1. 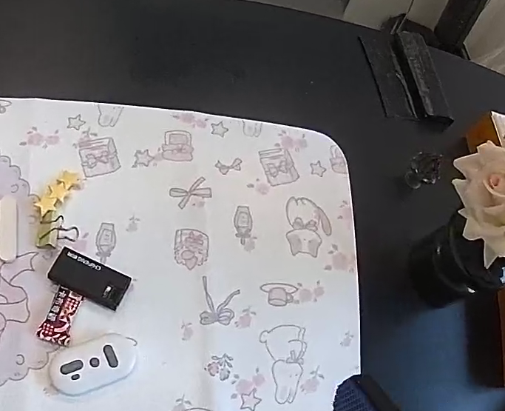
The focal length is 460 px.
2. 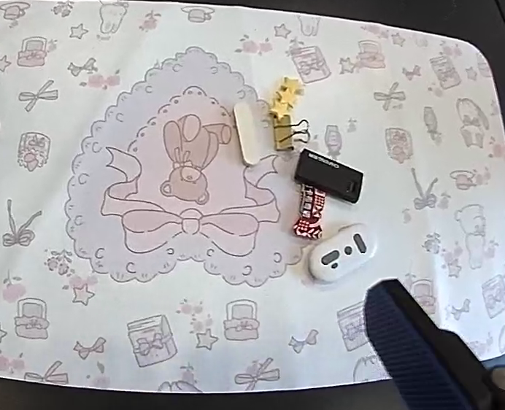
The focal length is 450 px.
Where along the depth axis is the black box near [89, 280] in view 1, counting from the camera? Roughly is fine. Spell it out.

Thirty-seven centimetres.

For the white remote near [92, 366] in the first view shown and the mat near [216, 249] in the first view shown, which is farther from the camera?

The mat.

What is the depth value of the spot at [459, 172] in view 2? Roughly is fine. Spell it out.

Forty-eight centimetres.

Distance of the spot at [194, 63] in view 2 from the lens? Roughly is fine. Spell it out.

Forty-four centimetres.

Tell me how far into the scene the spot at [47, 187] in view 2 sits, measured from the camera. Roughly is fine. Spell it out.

Thirty-eight centimetres.

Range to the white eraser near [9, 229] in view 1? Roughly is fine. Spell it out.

Thirty-seven centimetres.

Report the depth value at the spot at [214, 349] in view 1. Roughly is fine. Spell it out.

Thirty-nine centimetres.

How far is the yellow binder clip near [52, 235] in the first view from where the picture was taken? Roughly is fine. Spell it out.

Thirty-eight centimetres.

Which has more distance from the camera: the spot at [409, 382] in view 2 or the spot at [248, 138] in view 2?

The spot at [248, 138] in view 2.

